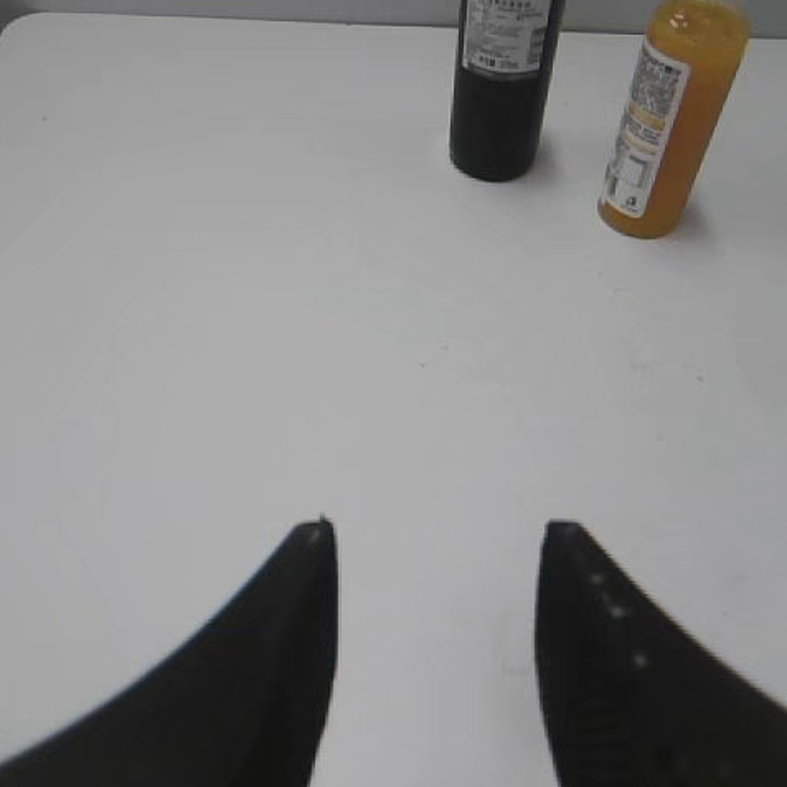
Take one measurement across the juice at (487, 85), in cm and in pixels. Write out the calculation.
Actual span ≈ 5.8 cm
Edges: (454, 82), (547, 91)
Span in pixels = √((547 - 454)² + (91 - 82)²) = 93 px
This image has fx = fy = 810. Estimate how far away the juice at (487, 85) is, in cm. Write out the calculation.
Depth = focal length × actual span / span in pixels = 810 × 5.8 / 93 = 50.5 cm
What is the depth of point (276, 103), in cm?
59.1
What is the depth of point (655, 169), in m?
0.478
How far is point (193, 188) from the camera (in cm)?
52.4
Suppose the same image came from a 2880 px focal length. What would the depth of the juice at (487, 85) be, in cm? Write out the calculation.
Depth = focal length × actual span / span in pixels = 2880 × 5.8 / 93 = 179.6 cm
